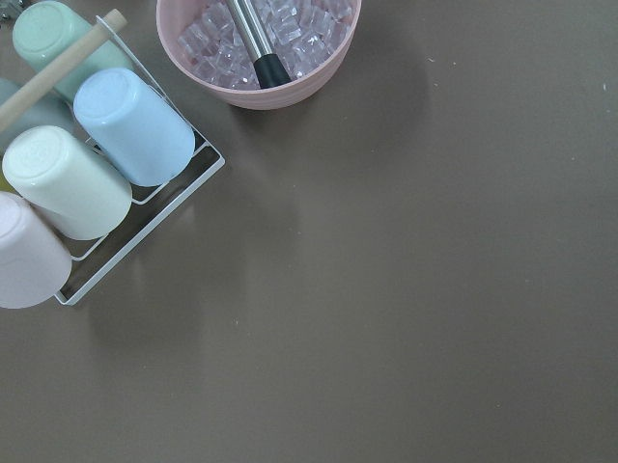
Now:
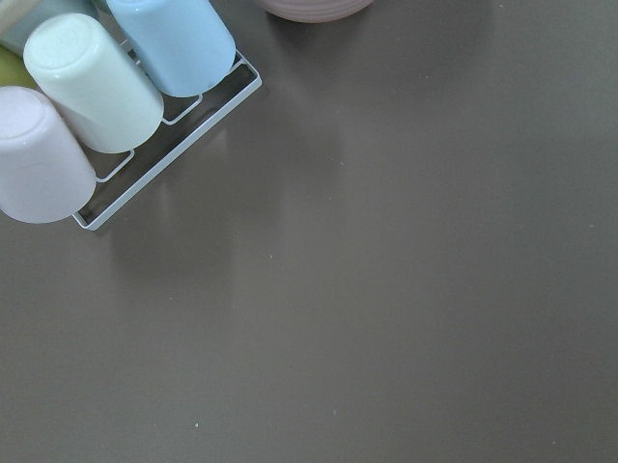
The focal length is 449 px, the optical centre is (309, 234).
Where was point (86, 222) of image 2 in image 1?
[65, 298]
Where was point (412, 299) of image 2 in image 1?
[369, 357]
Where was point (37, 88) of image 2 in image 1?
[15, 192]
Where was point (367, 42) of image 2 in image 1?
[318, 122]
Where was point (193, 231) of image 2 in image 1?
[165, 301]
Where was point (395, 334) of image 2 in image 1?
[354, 391]
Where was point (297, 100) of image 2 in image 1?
[258, 177]
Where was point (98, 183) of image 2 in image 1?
[75, 262]
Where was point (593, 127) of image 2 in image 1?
[523, 191]
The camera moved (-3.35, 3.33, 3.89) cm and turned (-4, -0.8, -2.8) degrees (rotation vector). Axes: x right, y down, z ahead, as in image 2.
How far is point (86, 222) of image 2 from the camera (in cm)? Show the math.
Same point in image 1: (65, 298)
Lens distortion: small
Corrected for the turn = (65, 298) rotated by (4, 0.8, 2.8) degrees = (73, 254)
Parallax in y = 254 − 222 = 32 px
Pixels from centre = 254 − 234 = 20 px
Depth = (focal length × move down − pixels from centre × move ahead) / parallax = (449 × 3.33 − 20 × 3.89) / 32 = (1495.17 − 77.8) / 32 = 1417.37 / 32 = 44.3 cm
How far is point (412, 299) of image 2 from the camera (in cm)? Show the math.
Same point in image 1: (369, 357)
Lens distortion: small
Corrected for the turn = (369, 357) rotated by (4, 0.8, 2.8) degrees = (369, 327)
Parallax in x = 369 − 412 = -43 px
Pixels from centre = 369 − 309 = 60 px
Depth = (focal length × move right − pixels from centre × move ahead) / parallax = (449 × (-3.35) − 60 × 3.89) / (-43) = (-1504.15 − 233.4) / (-43) = -1737.55 / (-43) = 40.4 cm
